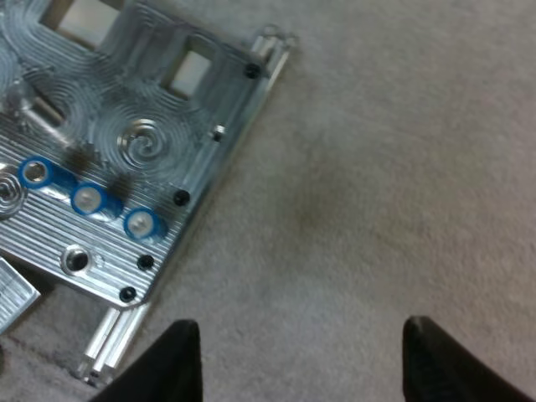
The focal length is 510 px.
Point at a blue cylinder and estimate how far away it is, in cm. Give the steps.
Location: (92, 201)
Opposite edges: (91, 218), (102, 187)
Size in pixels = √((102 − 91)² + (218 − 187)²) = 33 px
True size ≈ 1.7 cm
Depth = focal length × true size / size in pixels = 510 × 1.7 / 33 = 26.3 cm
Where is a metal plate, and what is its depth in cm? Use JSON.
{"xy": [106, 88], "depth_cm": 32.2}
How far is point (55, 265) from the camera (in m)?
0.311
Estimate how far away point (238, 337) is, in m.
0.376
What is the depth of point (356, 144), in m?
0.399
